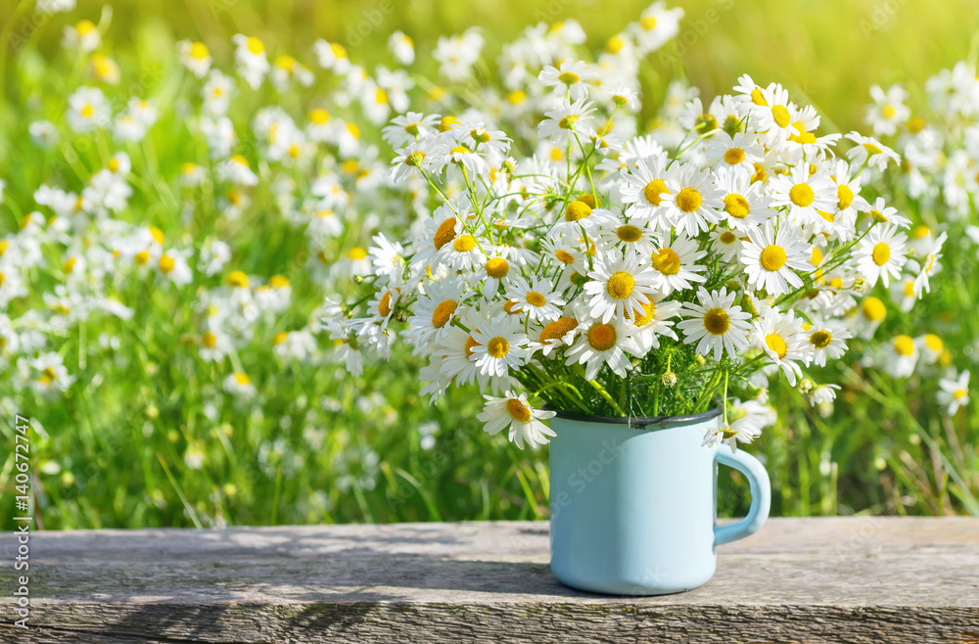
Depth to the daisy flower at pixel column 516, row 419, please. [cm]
68.0 cm
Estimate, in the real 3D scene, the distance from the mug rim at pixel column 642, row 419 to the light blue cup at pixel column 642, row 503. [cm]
4.6 cm
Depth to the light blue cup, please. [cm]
72.8 cm
